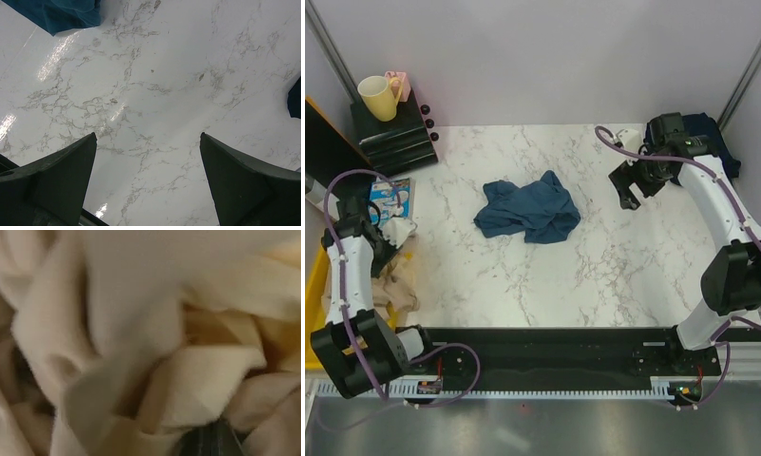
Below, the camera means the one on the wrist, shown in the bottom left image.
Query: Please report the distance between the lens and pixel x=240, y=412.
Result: 14.0 centimetres
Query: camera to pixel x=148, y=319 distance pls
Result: 13.4 centimetres
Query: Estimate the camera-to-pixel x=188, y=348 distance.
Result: 13.3 centimetres
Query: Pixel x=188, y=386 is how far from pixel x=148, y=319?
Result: 2.4 centimetres
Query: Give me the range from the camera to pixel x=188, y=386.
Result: 12.8 centimetres
